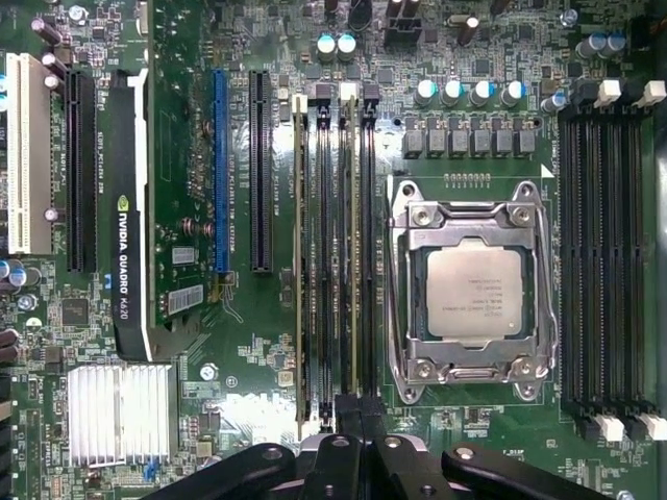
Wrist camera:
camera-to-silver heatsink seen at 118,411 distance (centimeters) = 18.0
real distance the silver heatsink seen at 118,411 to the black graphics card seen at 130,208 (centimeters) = 10.7
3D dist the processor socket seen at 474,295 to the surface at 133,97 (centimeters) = 15.3
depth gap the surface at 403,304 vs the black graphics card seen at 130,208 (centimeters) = 6.8
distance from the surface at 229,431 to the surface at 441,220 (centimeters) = 13.8
